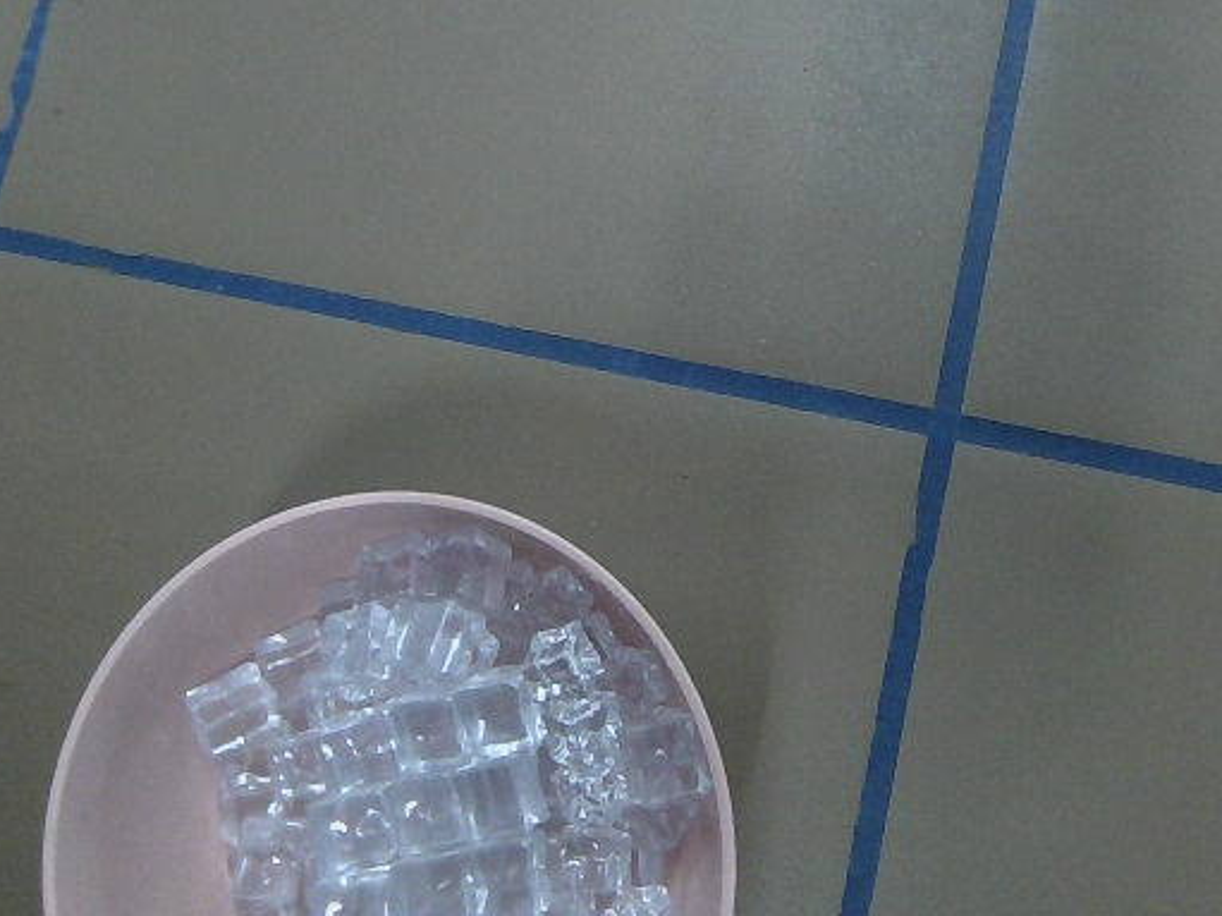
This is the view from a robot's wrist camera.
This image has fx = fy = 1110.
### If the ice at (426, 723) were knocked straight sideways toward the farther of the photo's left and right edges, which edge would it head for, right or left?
Right.

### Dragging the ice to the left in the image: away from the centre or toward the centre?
Away from the centre.

